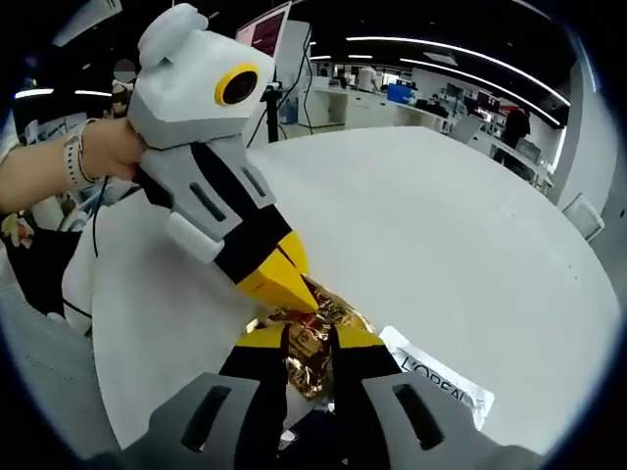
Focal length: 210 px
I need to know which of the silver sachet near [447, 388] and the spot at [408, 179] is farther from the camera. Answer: the spot at [408, 179]
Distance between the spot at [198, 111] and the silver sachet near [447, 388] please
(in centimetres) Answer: ~21.9 cm
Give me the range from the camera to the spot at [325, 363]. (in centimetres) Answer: ~10.9 cm
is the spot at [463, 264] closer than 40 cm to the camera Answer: yes
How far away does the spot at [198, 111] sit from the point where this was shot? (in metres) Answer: ~0.077 m
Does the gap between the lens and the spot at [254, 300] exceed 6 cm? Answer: yes
